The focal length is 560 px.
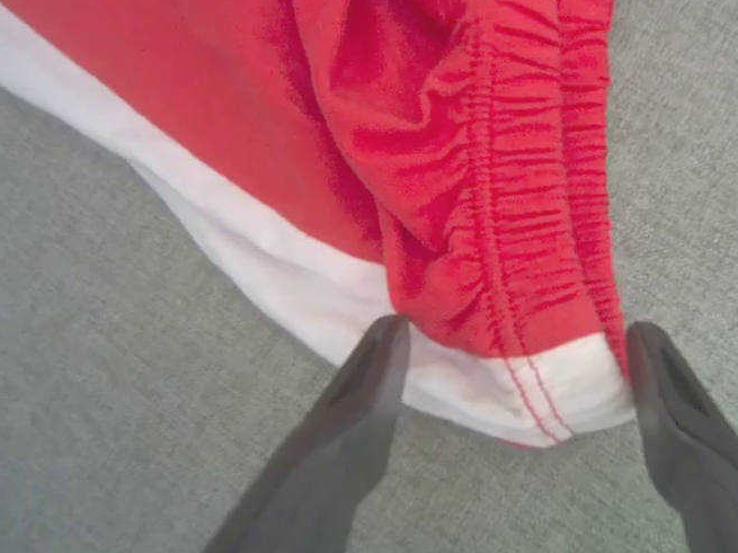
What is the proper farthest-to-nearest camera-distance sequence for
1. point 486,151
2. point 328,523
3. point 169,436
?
point 169,436
point 486,151
point 328,523

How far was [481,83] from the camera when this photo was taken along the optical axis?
0.11 meters

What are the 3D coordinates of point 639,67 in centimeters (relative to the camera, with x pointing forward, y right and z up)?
(12.5, 6.5, 5.1)

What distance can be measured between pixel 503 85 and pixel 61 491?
139 millimetres

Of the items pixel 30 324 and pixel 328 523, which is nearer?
pixel 328 523

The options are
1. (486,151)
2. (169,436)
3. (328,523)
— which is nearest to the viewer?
(328,523)

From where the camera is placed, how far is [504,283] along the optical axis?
0.10m

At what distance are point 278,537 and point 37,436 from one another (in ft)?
0.36

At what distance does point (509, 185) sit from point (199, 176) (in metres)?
0.08

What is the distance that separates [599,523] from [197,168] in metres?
0.12

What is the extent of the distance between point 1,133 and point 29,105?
1.1 centimetres

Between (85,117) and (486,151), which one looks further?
(85,117)

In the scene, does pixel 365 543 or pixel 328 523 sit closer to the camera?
pixel 328 523

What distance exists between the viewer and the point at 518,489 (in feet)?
0.38

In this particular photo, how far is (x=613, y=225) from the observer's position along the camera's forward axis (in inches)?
4.68

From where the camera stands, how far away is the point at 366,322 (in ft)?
0.41

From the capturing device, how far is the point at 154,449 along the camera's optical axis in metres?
0.14

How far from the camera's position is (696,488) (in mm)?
67

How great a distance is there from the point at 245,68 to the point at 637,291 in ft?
0.33

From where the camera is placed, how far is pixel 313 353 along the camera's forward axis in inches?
5.28

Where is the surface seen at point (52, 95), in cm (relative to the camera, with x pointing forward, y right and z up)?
(16.3, -7.9, 4.7)

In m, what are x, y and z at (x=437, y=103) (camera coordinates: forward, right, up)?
(0.110, 0.014, 0.034)

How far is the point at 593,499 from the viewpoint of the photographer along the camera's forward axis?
0.361 ft
